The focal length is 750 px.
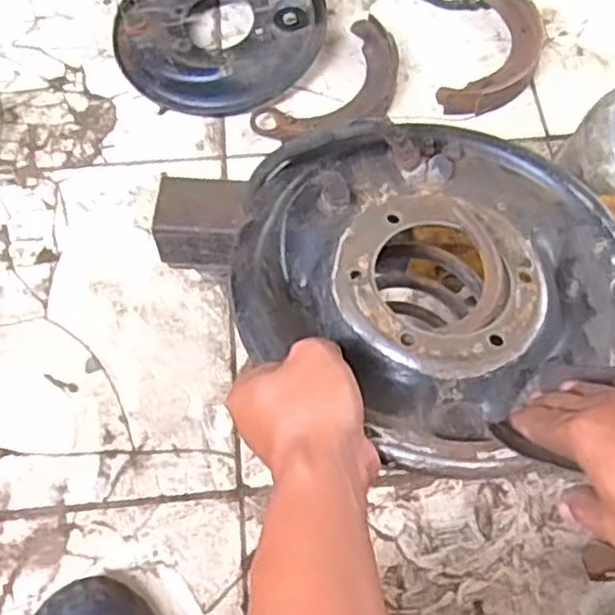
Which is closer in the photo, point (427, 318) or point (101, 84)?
point (427, 318)

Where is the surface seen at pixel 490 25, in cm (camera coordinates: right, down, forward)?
(24.8, -38.1, 99.8)

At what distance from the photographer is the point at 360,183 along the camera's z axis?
1.741 ft

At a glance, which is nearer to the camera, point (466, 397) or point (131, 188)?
point (466, 397)

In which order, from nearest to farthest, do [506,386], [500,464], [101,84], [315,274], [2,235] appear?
[500,464] < [506,386] < [315,274] < [2,235] < [101,84]

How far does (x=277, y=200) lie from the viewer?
20.21 inches

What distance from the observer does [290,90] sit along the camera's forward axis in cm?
94.0

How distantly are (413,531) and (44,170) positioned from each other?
0.584 m

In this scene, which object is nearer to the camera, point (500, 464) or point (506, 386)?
point (500, 464)

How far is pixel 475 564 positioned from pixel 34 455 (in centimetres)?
43.8

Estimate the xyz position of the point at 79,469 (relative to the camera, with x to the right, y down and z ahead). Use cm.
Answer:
(-22.1, 15.8, 73.9)

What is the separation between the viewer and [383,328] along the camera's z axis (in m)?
0.471

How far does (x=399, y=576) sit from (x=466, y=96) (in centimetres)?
56.6

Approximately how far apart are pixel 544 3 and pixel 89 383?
30.91 inches

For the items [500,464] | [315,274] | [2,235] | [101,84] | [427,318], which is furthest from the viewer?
[101,84]

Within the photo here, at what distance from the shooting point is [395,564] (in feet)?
2.300

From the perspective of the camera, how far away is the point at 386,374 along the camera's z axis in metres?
0.460

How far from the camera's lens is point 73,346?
2.601 feet

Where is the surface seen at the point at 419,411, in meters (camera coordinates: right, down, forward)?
(0.068, 0.062, 0.449)

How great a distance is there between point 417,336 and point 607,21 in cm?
75.4

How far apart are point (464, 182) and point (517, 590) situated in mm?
392

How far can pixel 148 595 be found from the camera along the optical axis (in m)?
0.696

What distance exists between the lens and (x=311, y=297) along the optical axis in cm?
50.0
